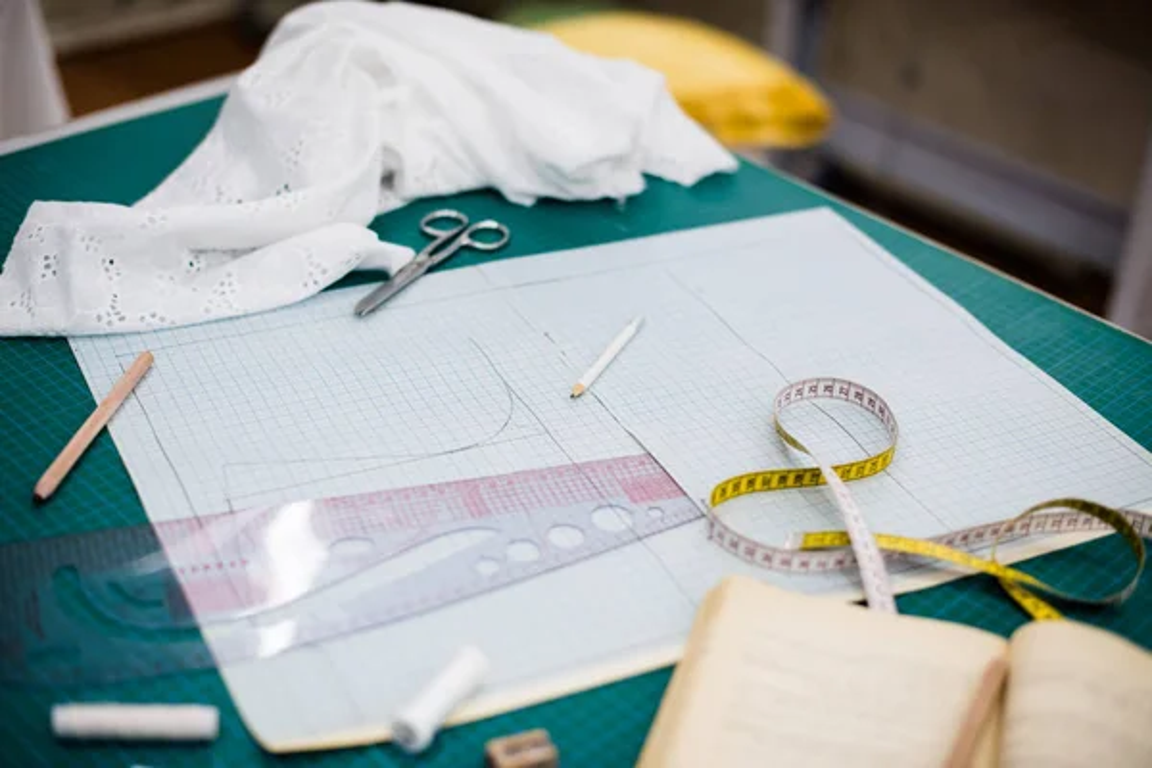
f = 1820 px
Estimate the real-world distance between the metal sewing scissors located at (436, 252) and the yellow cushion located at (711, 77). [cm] 68 cm
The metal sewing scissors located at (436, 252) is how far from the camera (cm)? 136 cm
